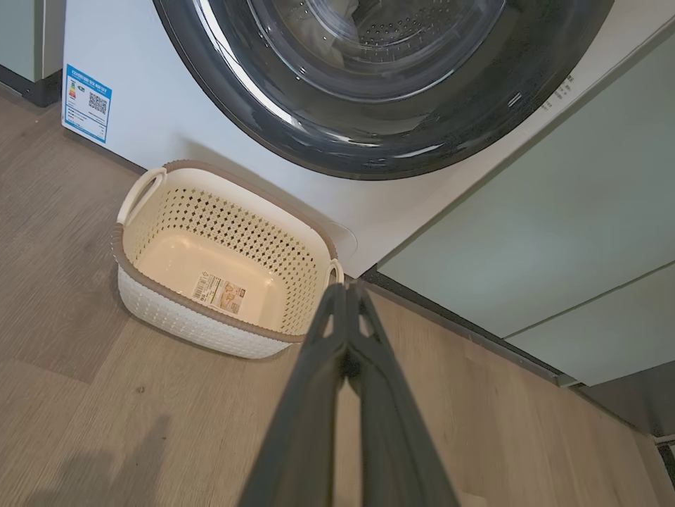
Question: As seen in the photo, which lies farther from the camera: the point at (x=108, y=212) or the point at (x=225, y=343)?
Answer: the point at (x=108, y=212)

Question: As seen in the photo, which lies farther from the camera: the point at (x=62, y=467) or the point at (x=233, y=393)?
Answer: the point at (x=233, y=393)

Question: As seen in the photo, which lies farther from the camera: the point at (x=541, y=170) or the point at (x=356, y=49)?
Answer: the point at (x=541, y=170)

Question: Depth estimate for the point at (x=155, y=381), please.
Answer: 466 mm

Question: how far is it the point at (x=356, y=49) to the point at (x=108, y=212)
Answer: 446 mm

